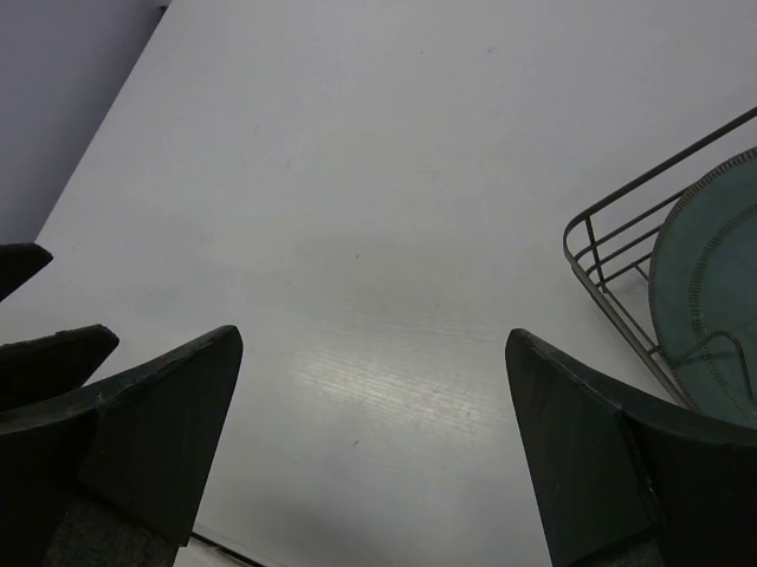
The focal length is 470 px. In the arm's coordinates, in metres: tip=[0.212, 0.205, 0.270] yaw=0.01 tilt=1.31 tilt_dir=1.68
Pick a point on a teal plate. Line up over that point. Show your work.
Teal plate: at (703, 271)
Where the gripper would land: (493, 429)
Offset right in the picture ≈ 0.147 m
Offset up in the picture ≈ 0.080 m
Picture right, in the arm's axes = (cos(yaw), sin(yaw)) = (cos(0.01), sin(0.01)) = (1.000, 0.010)
Picture up, in the arm's axes = (-sin(yaw), cos(yaw)) = (-0.010, 1.000)
Move = offset right * picture right + offset up * picture up = 0.147 * (1.000, 0.010) + 0.080 * (-0.010, 1.000) = (0.146, 0.081) m
Goal = tip + move = (0.212, 0.205) + (0.146, 0.081) = (0.358, 0.286) m
Distance to move = sqrt(0.146^2 + 0.081^2) = 0.167 m
Lined up already (within 0.02 m)? 0.167 >= 0.02, so no
